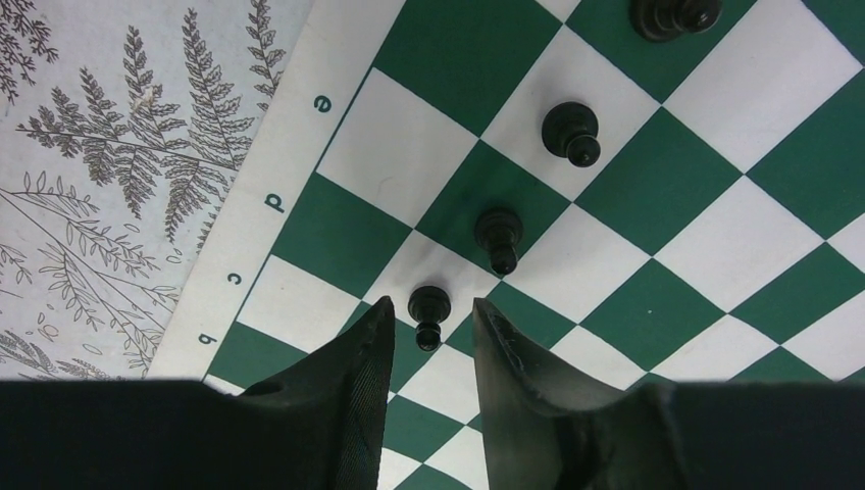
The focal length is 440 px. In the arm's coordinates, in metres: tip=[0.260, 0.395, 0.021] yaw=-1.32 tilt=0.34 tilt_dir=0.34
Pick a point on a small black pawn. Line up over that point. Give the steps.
Small black pawn: at (427, 301)
Where the gripper would land: (435, 285)
Offset right in the picture ≈ -0.003 m
Offset up in the picture ≈ -0.005 m
Picture right, in the arm's axes = (cos(yaw), sin(yaw)) = (cos(-1.32), sin(-1.32)) = (0.248, -0.969)
Picture up, in the arm's axes = (-sin(yaw), cos(yaw)) = (0.969, 0.248)
Move = offset right × picture right + offset up × picture up = -0.003 × (0.248, -0.969) + (-0.005) × (0.969, 0.248) = (-0.006, 0.002) m
Target = tip + move = (0.260, 0.395) + (-0.006, 0.002) = (0.254, 0.397) m
Distance to move = √((-0.006)² + 0.002²) = 0.006 m
Lined up before the move (within 0.02 m)? 0.006 < 0.02, so yes
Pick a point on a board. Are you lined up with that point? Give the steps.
Board: at (685, 280)
Where the gripper would land: (435, 285)
Offset right in the picture ≈ 0.088 m
Offset up in the picture ≈ 0.002 m
Picture right, in the arm's axes = (cos(yaw), sin(yaw)) = (cos(-1.32), sin(-1.32)) = (0.248, -0.969)
Picture up, in the arm's axes = (-sin(yaw), cos(yaw)) = (0.969, 0.248)
Move = offset right × picture right + offset up × picture up = 0.088 × (0.248, -0.969) + 0.002 × (0.969, 0.248) = (0.024, -0.085) m
Target = tip + move = (0.260, 0.395) + (0.024, -0.085) = (0.284, 0.310) m
Distance to move = √(0.024² + (-0.085)²) = 0.088 m
Lined up (within 0.02 m)? 0.088 ≥ 0.02, so no
